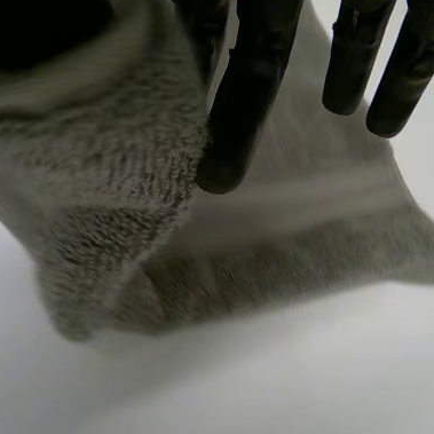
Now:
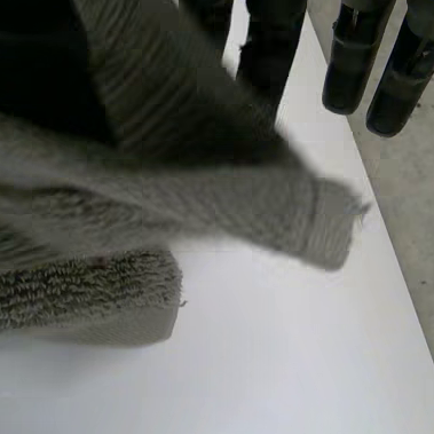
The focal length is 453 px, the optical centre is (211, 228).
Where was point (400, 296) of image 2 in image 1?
out of view
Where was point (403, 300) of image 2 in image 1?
out of view
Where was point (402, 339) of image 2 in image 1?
out of view
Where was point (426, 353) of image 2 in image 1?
out of view
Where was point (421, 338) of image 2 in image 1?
out of view
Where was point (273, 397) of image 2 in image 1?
out of view
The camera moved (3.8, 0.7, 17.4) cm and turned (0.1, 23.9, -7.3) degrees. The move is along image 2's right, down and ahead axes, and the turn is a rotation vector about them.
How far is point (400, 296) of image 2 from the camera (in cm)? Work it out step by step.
Same point in image 1: out of view, so can't triangulate
Depth ≈ 47.7 cm
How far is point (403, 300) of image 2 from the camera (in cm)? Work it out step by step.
Same point in image 1: out of view, so can't triangulate
Depth ≈ 48.4 cm
